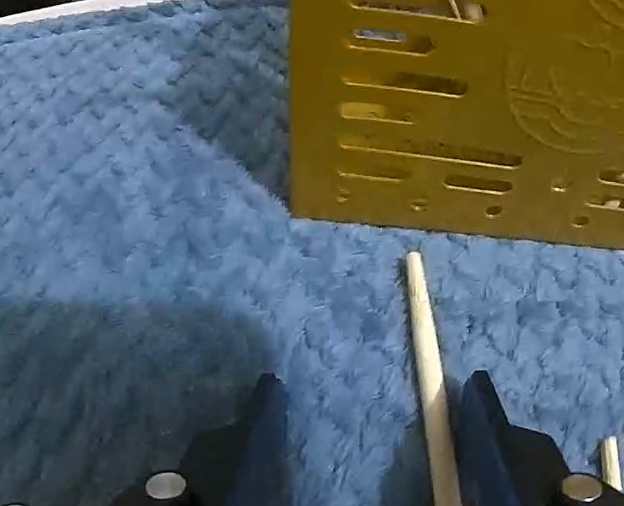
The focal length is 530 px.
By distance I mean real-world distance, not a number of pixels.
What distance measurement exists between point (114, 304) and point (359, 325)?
2.71 inches

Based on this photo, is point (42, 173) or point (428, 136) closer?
point (428, 136)

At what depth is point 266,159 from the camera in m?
0.176

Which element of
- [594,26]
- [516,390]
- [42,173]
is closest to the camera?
[594,26]

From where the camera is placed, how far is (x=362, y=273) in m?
0.150

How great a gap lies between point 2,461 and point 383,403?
0.333ft

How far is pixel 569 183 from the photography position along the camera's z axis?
5.39 inches

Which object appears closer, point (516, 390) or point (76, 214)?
point (516, 390)

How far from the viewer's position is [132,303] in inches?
5.62

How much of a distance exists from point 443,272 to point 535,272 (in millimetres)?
29

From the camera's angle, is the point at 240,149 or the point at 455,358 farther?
the point at 240,149

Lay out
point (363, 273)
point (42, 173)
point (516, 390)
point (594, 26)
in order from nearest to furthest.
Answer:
point (594, 26)
point (516, 390)
point (363, 273)
point (42, 173)

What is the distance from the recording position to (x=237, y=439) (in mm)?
93

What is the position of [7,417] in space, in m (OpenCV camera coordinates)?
(-0.083, 0.043, 0.121)

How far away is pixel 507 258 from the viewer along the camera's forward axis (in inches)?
6.06

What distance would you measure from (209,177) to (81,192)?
1.78 inches

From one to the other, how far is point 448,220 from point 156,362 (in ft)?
0.306

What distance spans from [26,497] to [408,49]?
0.469 ft

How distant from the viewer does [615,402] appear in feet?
0.407

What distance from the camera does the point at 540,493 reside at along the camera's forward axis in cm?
7.3

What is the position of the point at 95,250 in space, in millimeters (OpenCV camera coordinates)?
(-67, -1, 154)

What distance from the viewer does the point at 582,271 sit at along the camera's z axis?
0.151 m

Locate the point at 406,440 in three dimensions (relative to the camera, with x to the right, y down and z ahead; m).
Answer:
(0.022, 0.045, 0.120)
